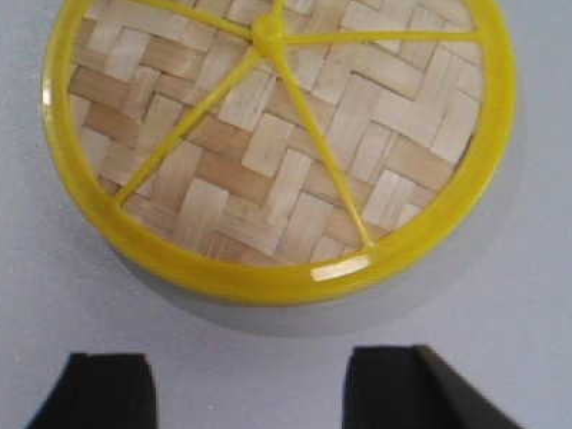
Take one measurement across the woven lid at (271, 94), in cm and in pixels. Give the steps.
Real size ≈ 22.0 cm
Edge pixels: (45, 94), (512, 94)
Size in the image = 512 − 45 = 467 px
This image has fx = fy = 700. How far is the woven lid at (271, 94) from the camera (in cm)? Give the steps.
Depth = focal length × real size / size in the image = 700 × 22.0 / 467 = 33.0 cm
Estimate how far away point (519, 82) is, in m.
0.35
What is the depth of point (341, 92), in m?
0.31
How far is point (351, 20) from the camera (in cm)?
32.4
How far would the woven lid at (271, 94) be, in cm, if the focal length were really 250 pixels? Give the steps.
Depth = focal length × real size / size in the image = 250 × 22.0 / 467 = 11.8 cm
